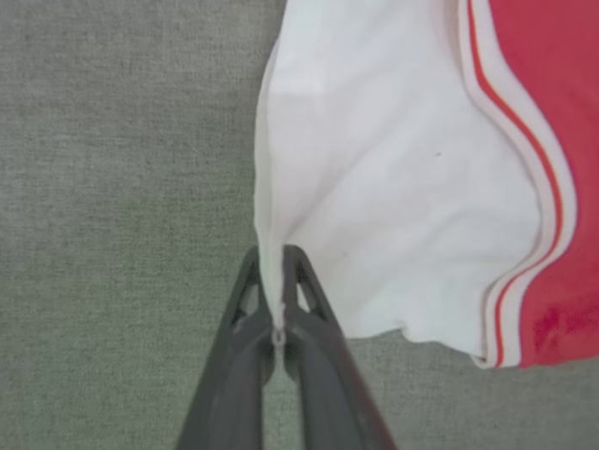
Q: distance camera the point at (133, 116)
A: 5.4 inches
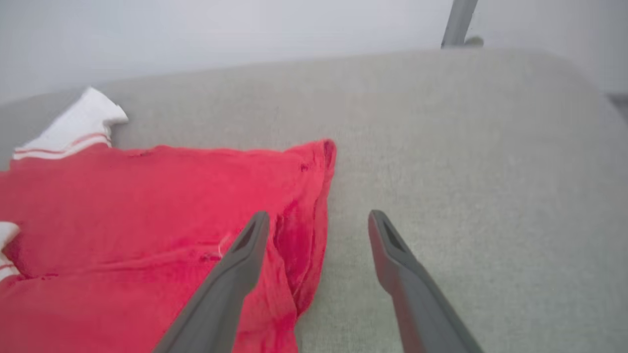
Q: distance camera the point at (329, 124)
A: 10.8 inches
